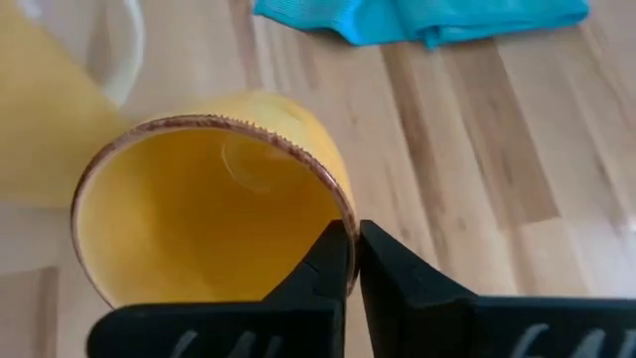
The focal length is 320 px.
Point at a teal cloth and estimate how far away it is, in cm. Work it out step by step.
Pixel: (372, 21)
Opposite edges: (284, 24), (574, 24)
Apparent size = 574 - 284 = 290 px
Physical size ~ 21.9 cm
Depth = focal length * physical size / apparent size = 320 * 21.9 / 290 = 24.2 cm
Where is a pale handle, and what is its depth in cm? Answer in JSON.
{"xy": [117, 85], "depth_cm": 21.6}
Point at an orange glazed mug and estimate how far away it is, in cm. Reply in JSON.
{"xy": [213, 193], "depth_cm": 14.2}
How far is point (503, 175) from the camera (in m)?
0.211
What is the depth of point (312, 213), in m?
0.137
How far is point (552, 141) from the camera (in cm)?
21.9
